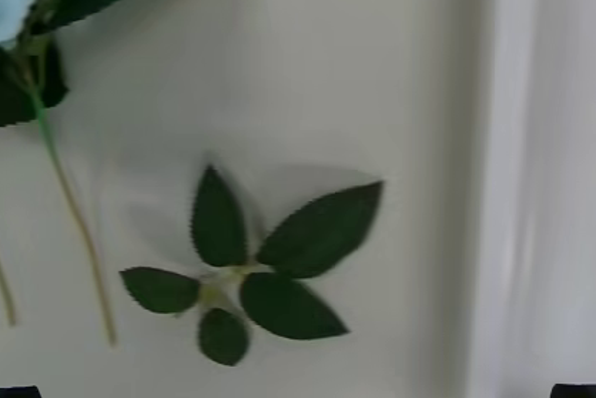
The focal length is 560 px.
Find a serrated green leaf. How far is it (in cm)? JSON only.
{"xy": [281, 305], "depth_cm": 29.7}
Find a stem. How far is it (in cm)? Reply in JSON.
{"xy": [7, 293], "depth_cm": 39.7}
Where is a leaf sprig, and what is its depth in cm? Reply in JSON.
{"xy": [271, 287], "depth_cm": 29.7}
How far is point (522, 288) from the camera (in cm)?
23.8
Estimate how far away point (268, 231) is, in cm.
29.2
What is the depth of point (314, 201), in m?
0.269
